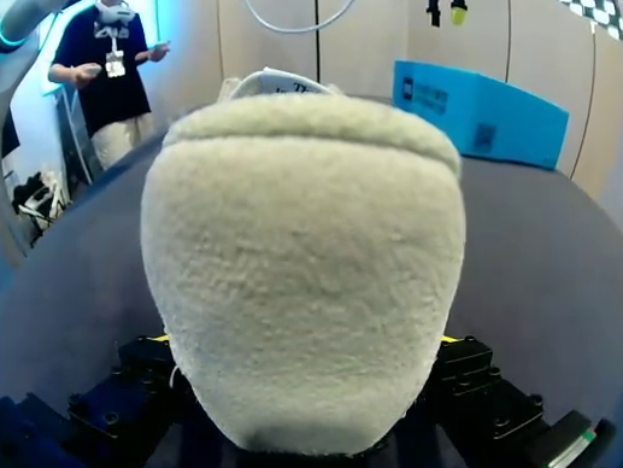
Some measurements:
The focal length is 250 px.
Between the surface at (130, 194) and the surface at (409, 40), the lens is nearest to the surface at (130, 194).
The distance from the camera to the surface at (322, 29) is 118.3 centimetres.
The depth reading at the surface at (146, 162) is 35.9 centimetres.
